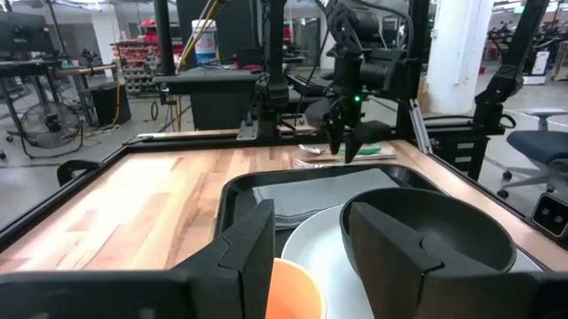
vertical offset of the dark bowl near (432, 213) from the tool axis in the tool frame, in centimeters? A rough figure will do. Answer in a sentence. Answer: Nudge it 12 cm down.
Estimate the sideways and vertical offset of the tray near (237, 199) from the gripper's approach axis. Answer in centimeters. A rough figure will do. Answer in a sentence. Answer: Move the gripper 10 cm to the left and 18 cm down.
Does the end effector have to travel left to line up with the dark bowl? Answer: No.
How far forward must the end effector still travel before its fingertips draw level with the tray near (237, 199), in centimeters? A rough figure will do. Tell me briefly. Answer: About 35 cm.
